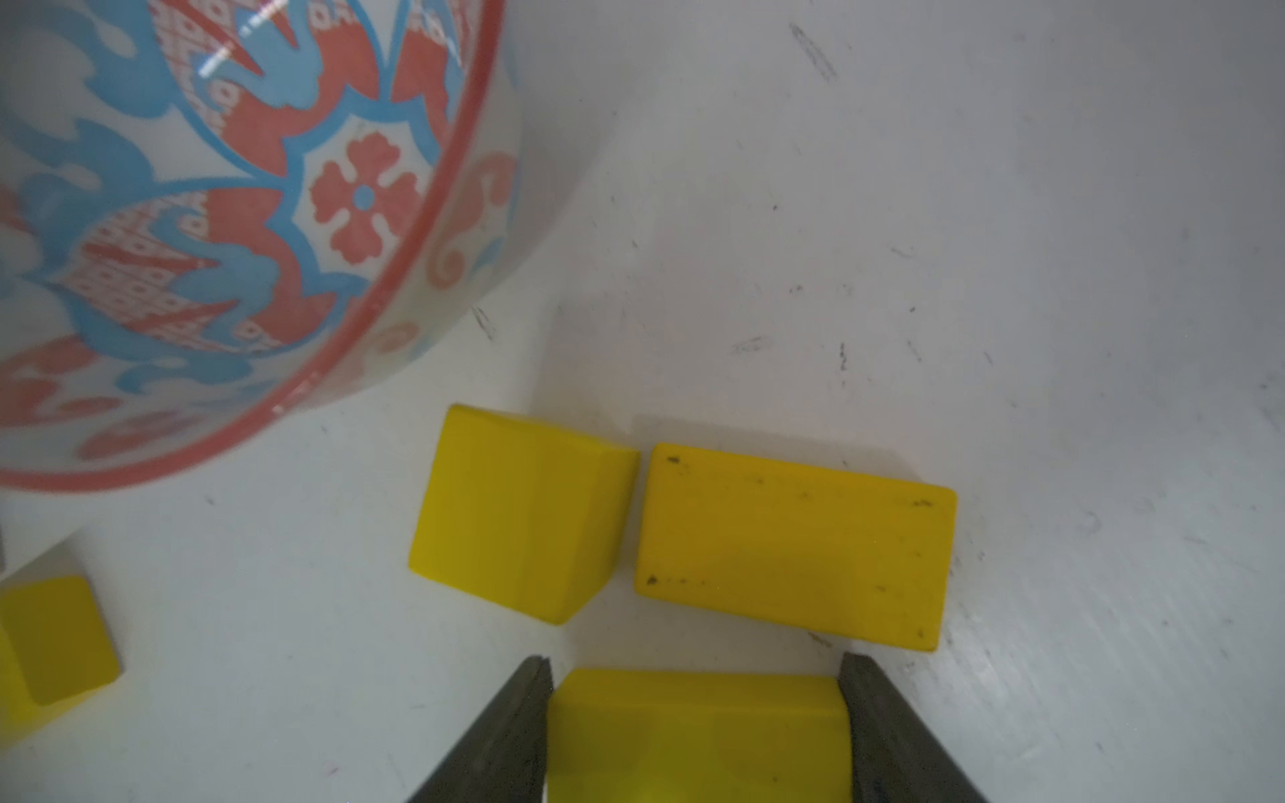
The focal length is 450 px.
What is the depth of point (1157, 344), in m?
0.091
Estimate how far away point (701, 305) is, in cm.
10.4
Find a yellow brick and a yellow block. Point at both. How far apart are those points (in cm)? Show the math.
Yellow brick: pixel (793, 542), depth ≈ 8.5 cm
Yellow block: pixel (695, 729), depth ≈ 7.8 cm
Gap in the image plane ≈ 3.4 cm
Depth gap = 8.5 - 7.8 = 0.7 cm
Total distance = √(gap in the image plane² + depth gap²) = √(3.4² + 0.7²) = 3.5 cm
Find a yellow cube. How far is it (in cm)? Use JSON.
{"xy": [523, 514], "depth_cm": 7.6}
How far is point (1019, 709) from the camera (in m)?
0.093
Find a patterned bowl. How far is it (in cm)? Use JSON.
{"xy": [210, 207], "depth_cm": 10.4}
